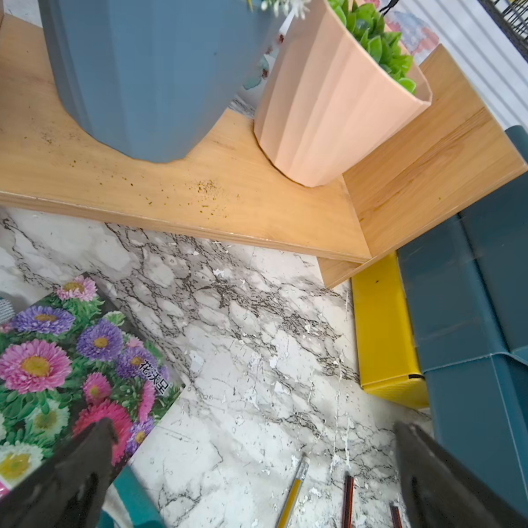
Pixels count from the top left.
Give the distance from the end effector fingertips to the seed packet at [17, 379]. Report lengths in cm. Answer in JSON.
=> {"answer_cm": 15.6}
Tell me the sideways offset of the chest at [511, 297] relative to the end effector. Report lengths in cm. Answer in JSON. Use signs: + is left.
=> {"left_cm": -20.9}
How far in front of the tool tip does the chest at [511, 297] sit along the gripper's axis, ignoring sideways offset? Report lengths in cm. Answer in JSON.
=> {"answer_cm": 14.1}
